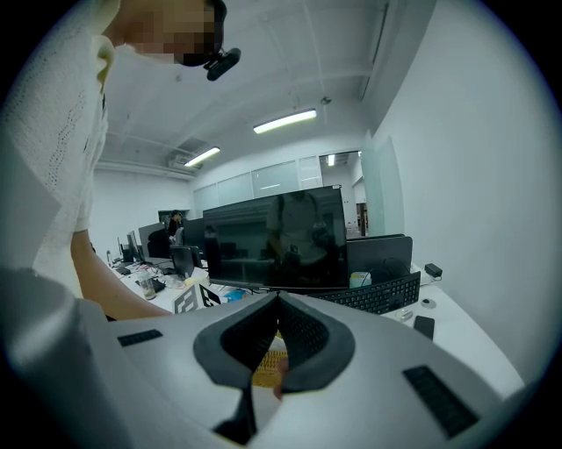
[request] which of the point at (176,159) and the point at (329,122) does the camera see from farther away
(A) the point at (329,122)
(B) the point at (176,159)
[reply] (B) the point at (176,159)
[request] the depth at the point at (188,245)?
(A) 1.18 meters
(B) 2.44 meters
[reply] (A) 1.18 meters
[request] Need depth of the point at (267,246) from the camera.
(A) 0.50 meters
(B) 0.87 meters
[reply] (A) 0.50 meters
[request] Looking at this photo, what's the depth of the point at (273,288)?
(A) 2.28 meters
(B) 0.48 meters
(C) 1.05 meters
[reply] (B) 0.48 meters
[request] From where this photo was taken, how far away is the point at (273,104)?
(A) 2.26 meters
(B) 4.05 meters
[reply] (A) 2.26 meters
